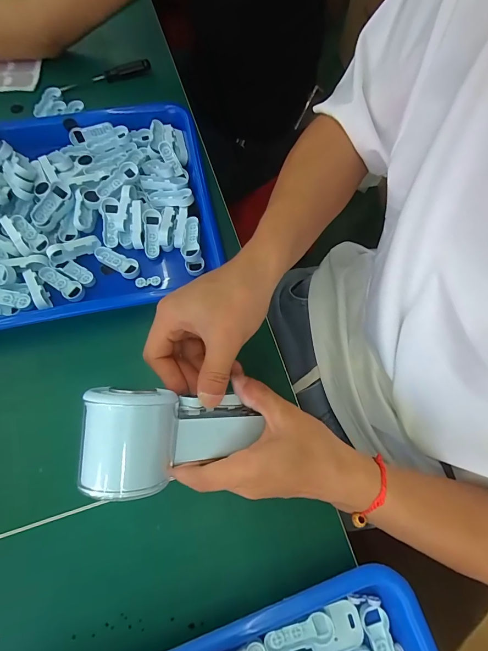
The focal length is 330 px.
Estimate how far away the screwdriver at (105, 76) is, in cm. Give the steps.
Opposite edges: (60, 88), (150, 64)
Physical span across the line of sight ≈ 11.9 cm
Span in pixels = √((150 - 60)² + (88 - 64)²) = 93 px
Distance from the camera = focal length × physical span / span in pixels = 330 × 11.9 / 93 = 42.2 cm
